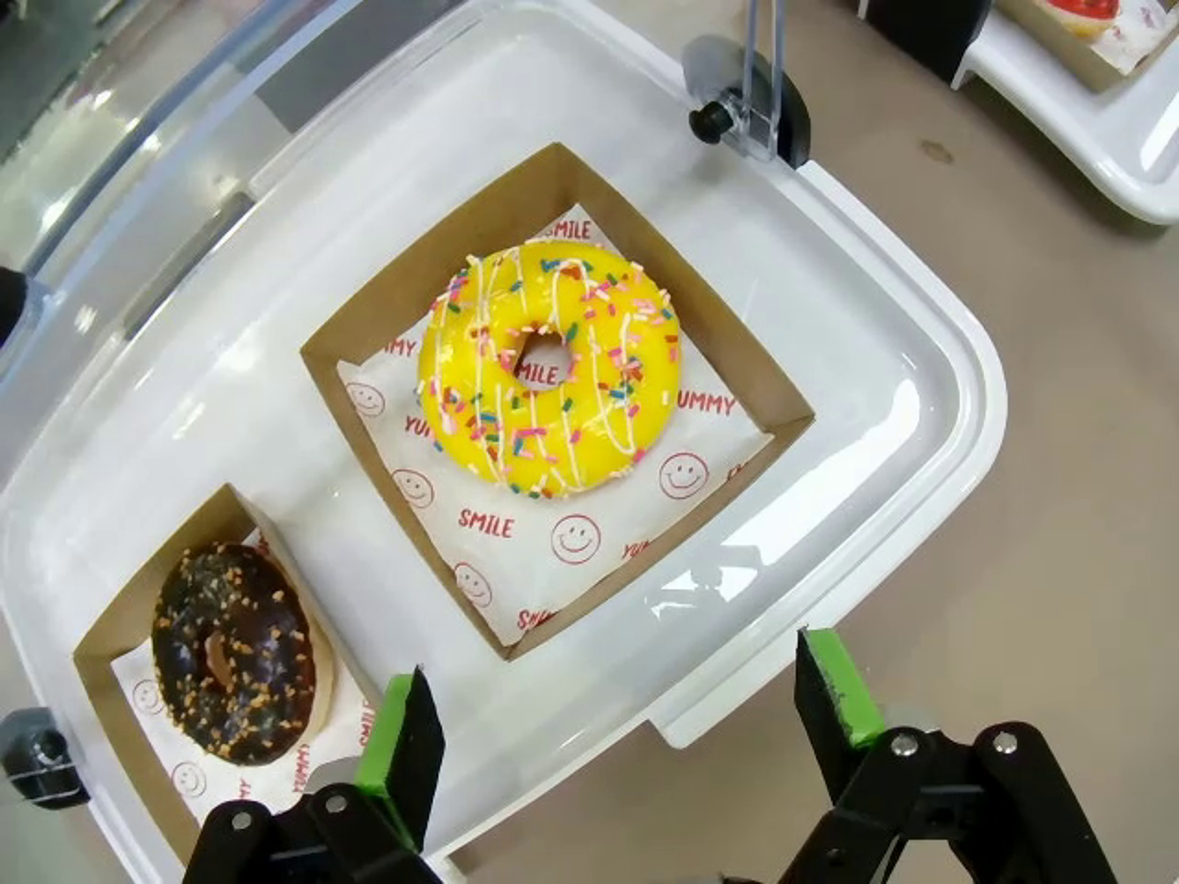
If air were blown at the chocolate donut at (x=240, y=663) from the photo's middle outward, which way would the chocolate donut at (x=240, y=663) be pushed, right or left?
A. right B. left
B
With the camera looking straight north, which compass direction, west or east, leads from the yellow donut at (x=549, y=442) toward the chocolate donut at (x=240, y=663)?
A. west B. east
A
